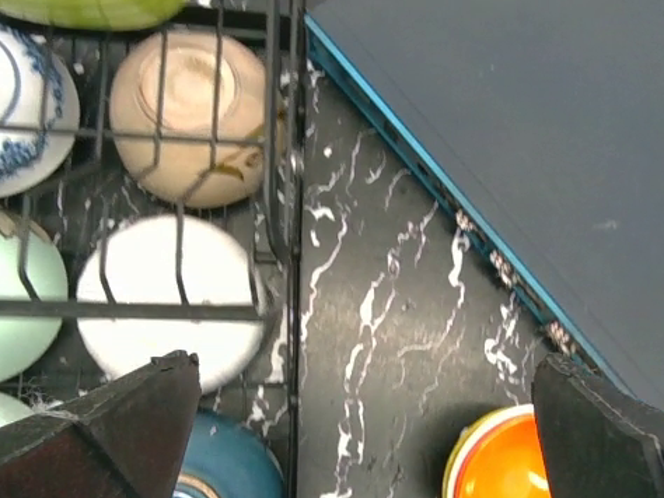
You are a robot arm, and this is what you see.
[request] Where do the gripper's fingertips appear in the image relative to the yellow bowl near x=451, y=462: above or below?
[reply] Above.
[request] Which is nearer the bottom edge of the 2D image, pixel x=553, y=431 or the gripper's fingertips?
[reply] Pixel x=553, y=431.
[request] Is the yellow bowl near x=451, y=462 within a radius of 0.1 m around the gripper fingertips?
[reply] No.
